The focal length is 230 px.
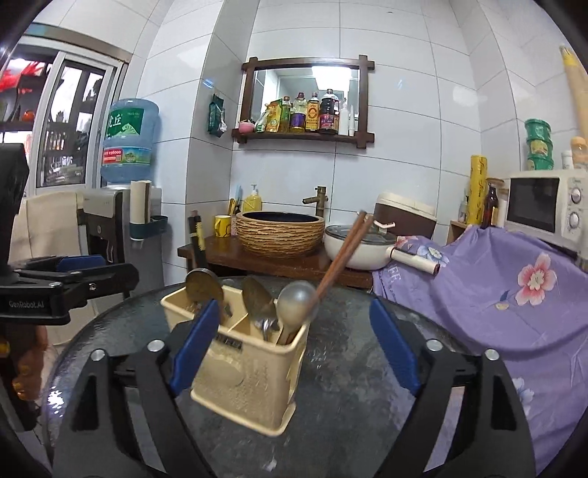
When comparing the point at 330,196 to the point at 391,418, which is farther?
the point at 330,196

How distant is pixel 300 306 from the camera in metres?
0.190

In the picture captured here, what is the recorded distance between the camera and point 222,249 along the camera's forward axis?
94.5cm

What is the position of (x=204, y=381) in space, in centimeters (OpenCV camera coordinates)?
(-10.1, 16.3, 20.6)

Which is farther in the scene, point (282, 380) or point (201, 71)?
point (201, 71)

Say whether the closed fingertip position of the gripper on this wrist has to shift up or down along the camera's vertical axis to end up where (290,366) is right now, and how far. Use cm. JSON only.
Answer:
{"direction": "down", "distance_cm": 7.2}

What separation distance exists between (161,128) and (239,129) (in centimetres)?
43.2

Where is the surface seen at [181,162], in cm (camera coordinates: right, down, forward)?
(-50.6, -33.9, 89.2)

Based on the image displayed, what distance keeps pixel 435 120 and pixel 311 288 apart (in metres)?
1.303

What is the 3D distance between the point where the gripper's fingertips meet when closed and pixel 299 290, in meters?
0.067

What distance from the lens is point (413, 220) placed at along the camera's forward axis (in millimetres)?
878

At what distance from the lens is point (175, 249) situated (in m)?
0.981

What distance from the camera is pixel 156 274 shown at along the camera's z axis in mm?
975

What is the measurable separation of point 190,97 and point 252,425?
1.159m

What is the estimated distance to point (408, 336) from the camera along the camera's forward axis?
78mm

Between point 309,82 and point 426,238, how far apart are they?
1.052m

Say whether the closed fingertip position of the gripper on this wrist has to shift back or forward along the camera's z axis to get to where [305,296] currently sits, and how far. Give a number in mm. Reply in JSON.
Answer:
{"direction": "forward", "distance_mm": 64}

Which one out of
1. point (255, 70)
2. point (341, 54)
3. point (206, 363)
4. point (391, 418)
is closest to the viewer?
point (206, 363)

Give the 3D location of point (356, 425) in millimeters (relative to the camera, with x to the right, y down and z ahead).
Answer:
(80, 240, 208)

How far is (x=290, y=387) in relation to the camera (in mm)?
194

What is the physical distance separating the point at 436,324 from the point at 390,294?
265 millimetres

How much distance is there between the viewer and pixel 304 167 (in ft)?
3.898

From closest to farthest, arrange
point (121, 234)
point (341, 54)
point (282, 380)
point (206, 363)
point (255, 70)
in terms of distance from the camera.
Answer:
point (282, 380)
point (206, 363)
point (121, 234)
point (341, 54)
point (255, 70)

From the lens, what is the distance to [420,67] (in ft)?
2.953

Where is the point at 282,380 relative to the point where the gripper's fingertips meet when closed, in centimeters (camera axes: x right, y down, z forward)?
(-1.1, 8.6, 3.9)

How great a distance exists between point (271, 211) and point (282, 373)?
103.6 centimetres

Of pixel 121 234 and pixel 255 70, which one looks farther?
pixel 255 70
